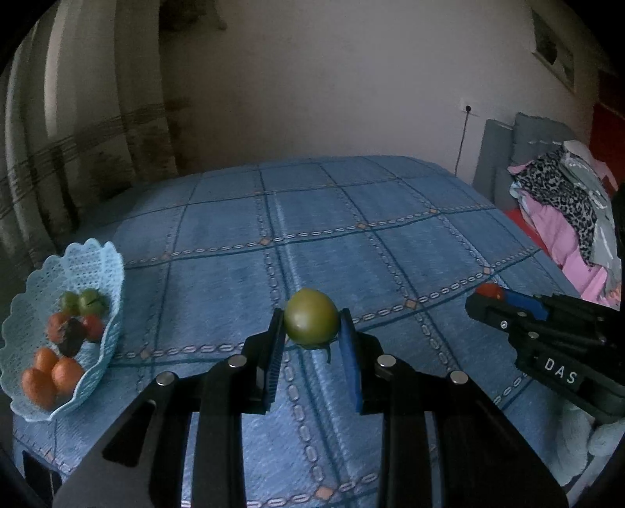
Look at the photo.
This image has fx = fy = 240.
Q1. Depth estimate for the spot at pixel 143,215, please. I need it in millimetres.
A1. around 326 mm

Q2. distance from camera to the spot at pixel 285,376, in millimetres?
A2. around 165 mm

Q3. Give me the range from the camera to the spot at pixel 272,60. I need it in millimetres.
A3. around 804 mm

